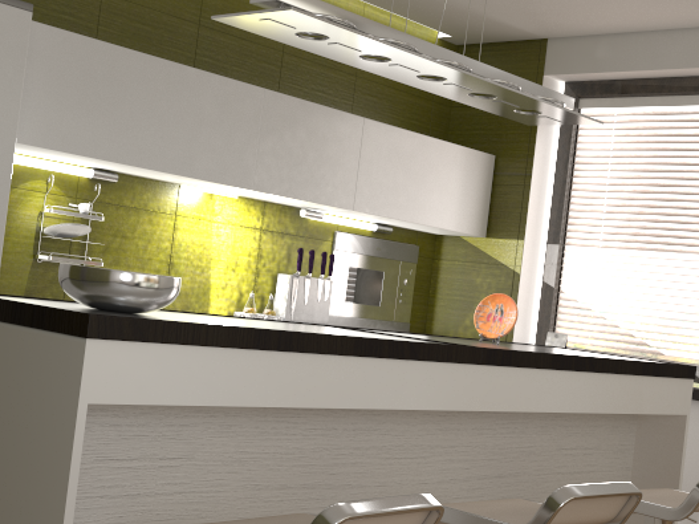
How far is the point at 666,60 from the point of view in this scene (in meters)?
5.63

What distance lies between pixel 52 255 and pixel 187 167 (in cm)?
63

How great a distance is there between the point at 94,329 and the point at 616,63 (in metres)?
3.92

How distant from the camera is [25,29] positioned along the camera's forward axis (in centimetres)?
388

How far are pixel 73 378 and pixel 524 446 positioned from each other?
2.12 m

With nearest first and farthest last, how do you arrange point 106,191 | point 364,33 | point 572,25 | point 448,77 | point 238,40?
point 364,33, point 448,77, point 106,191, point 238,40, point 572,25

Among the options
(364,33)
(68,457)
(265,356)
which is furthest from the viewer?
(364,33)

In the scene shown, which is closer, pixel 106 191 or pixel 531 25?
pixel 106 191

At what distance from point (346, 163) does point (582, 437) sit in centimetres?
164

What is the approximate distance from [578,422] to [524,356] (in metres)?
0.82

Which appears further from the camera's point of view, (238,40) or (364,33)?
(238,40)

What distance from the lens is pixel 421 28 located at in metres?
6.18

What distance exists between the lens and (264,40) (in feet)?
17.5

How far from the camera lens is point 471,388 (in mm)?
3596

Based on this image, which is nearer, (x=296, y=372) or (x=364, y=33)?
(x=296, y=372)

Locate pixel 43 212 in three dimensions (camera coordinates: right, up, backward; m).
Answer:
(-1.19, 0.19, -4.51)

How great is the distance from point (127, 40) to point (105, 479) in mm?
2433

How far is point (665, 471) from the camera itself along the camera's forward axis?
15.5 ft

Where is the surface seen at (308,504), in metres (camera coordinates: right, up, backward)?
(-0.12, -0.70, -3.39)

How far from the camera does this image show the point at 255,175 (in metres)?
4.90

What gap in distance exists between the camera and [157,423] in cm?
294

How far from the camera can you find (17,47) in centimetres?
386

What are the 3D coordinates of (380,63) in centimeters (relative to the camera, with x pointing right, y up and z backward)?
(10, 63, -374)
